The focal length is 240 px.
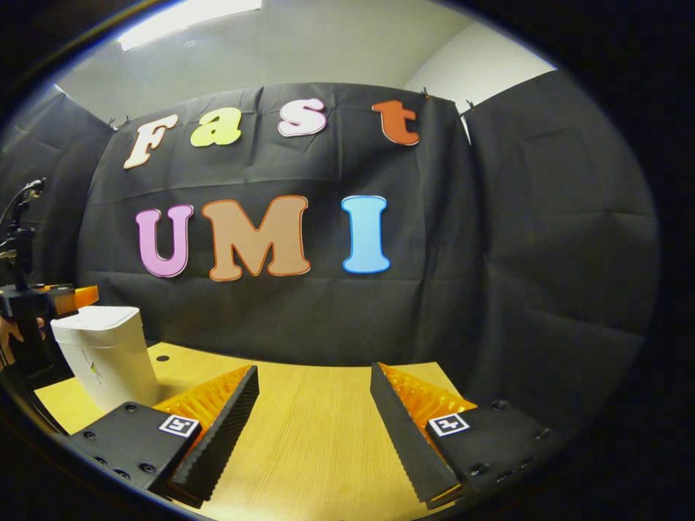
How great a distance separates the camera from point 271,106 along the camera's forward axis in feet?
2.48

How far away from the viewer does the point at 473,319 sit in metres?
0.77

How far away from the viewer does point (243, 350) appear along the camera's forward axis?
750mm

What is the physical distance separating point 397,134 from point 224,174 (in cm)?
64.8

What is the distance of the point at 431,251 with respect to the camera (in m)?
0.75

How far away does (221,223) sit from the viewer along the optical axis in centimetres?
73.0

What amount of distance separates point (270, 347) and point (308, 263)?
36.6 centimetres

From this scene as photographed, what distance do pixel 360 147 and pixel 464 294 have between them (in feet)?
2.18

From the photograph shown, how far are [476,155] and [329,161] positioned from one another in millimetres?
566

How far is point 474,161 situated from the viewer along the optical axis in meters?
0.75

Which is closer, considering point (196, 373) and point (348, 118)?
point (196, 373)

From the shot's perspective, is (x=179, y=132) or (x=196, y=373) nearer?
(x=196, y=373)

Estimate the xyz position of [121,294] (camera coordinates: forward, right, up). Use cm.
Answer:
(63.6, -91.3, -13.4)

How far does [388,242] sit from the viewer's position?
2.472ft

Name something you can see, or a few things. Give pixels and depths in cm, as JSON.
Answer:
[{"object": "tabletop", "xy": [316, 434], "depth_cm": 37.1}]

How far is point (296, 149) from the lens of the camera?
0.74 metres

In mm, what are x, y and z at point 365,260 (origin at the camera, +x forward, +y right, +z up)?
(750, 59, 1)
